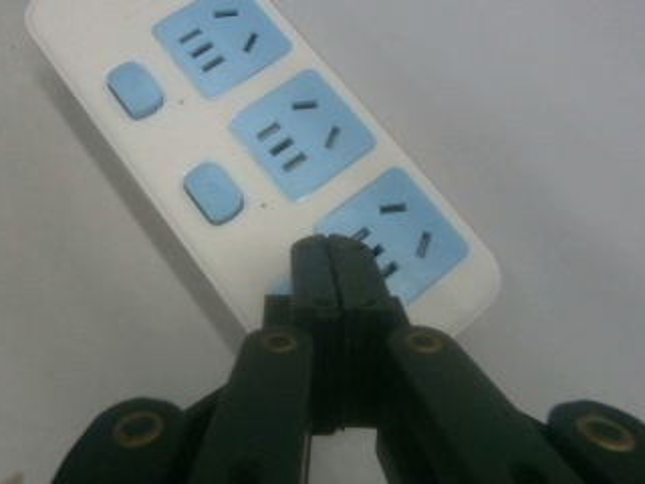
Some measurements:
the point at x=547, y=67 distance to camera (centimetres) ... 19
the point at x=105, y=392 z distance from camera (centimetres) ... 14
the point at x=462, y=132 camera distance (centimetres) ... 17
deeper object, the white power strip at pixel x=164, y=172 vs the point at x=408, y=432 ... white power strip at pixel x=164, y=172
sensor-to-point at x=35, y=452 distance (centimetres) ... 13
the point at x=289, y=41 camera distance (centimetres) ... 14
